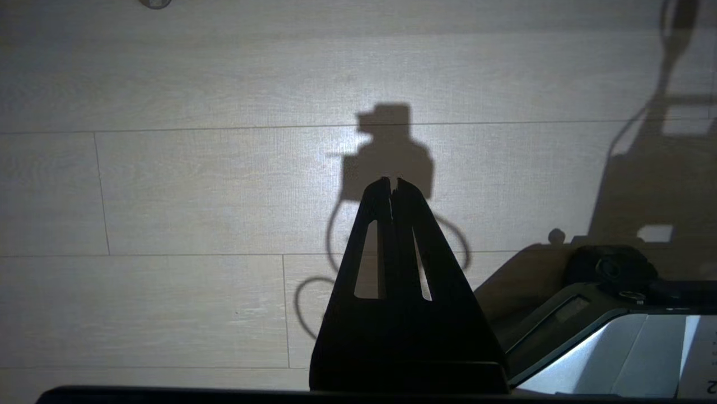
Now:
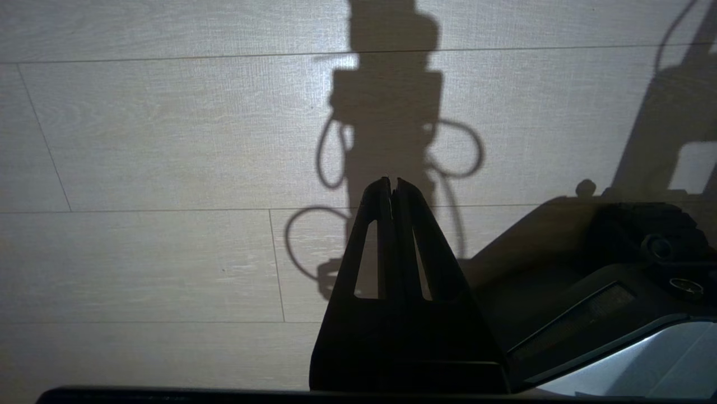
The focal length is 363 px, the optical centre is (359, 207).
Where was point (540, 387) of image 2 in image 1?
[521, 387]
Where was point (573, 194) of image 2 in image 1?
[547, 241]
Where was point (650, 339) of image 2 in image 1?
[599, 333]
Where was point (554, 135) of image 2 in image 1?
[523, 190]
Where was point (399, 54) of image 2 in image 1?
[393, 127]
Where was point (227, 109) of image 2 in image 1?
[255, 168]
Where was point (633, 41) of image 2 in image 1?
[574, 118]
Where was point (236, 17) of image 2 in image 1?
[268, 99]
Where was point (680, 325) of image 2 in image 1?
[623, 317]
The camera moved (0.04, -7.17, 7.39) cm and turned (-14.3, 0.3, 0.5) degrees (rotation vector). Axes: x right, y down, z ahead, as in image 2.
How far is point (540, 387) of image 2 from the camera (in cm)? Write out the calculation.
In image 1: (521, 387)
Lens distortion: small
With the camera's turn undone = (521, 387) rotated by (14.3, -0.3, -0.5) degrees = (506, 283)
Disparity in y = 283 - 387 = -104 px
Pixels from centre = 283 - 207 = 76 px
Depth = (focal length * move down - pixels from centre * move ahead) / disparity = (363 * (-7.17) - 76 * 7.39) / (-104) = (-2602.71 - 561.64) / (-104) = -3164.35 / (-104) = 30.4 cm
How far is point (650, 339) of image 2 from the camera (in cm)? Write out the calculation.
In image 1: (599, 333)
Lens distortion: small
With the camera's turn undone = (599, 333) rotated by (14.3, -0.3, -0.5) degrees = (585, 236)
Disparity in y = 236 - 339 = -103 px
Pixels from centre = 236 - 207 = 29 px
Depth = (focal length * move down - pixels from centre * move ahead) / disparity = (363 * (-7.17) - 29 * 7.39) / (-103) = (-2602.71 - 214.31) / (-103) = -2817.02 / (-103) = 27.3 cm
